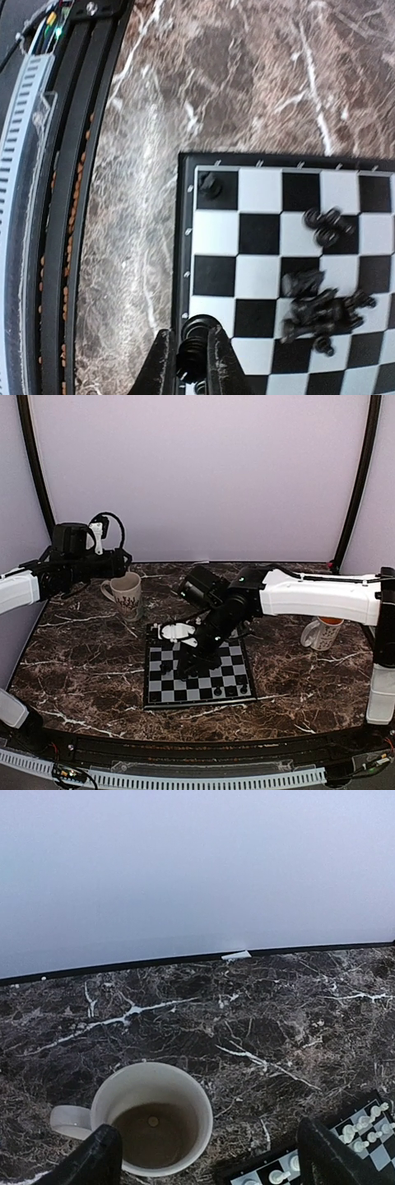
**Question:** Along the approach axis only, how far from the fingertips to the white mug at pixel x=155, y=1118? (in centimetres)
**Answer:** The along-axis distance from the fingertips to the white mug at pixel x=155, y=1118 works out to 15.5 cm.

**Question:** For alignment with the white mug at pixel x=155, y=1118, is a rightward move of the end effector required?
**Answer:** no

